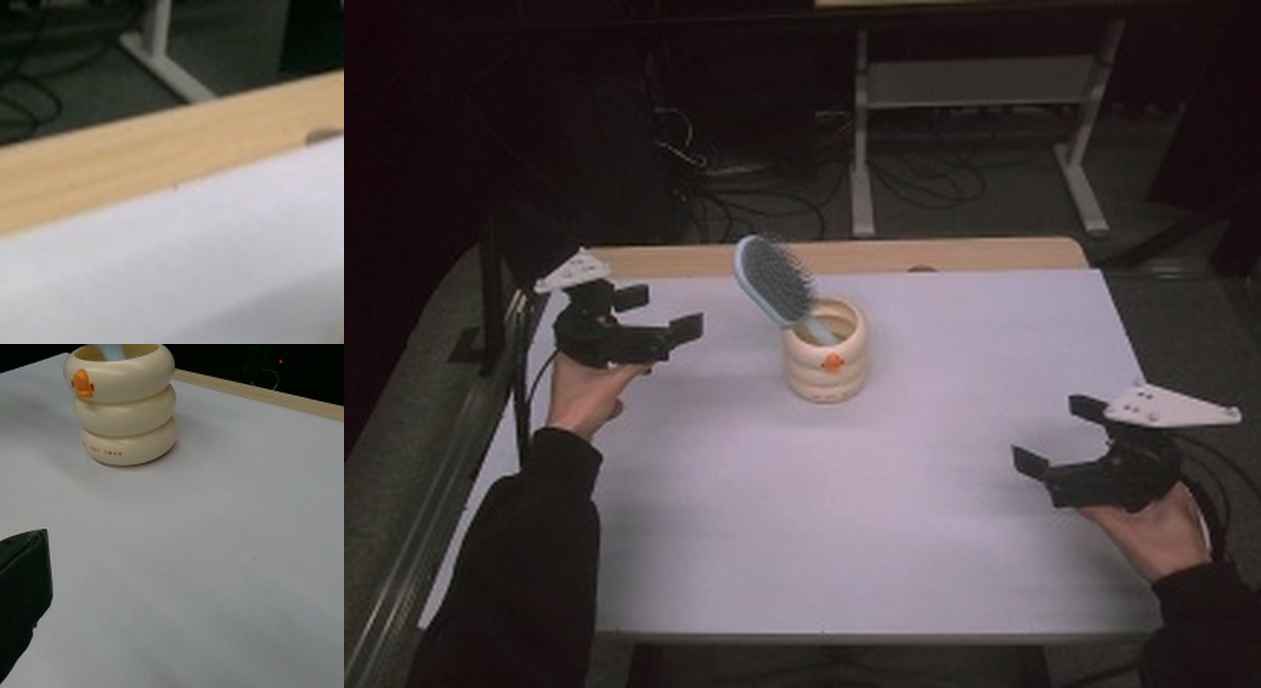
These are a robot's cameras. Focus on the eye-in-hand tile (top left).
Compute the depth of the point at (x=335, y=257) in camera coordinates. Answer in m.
About 0.369 meters from the camera.
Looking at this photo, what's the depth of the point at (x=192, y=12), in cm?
226.1 centimeters, roughly.
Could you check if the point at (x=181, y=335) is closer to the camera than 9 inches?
nope
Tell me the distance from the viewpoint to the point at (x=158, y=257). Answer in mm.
The depth is 354 millimeters.
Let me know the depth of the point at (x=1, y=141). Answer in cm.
It's roughly 160.1 centimeters from the lens.
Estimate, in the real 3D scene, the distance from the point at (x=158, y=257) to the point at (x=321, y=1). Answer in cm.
It comes to 138.5 centimeters.
